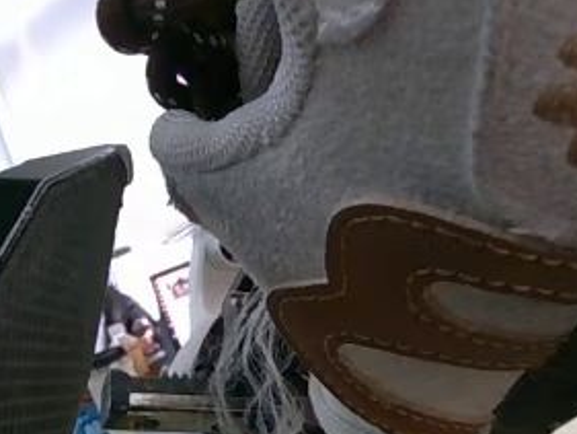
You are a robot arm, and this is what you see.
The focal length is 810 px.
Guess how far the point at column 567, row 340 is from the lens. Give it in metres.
0.083 m.

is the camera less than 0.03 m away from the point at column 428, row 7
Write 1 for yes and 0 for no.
0

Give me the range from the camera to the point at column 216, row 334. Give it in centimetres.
22.3 cm.

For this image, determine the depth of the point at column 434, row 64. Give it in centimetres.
6.3 cm.

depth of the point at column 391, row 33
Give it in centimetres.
6.4 cm.

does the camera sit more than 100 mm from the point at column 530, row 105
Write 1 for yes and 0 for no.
0

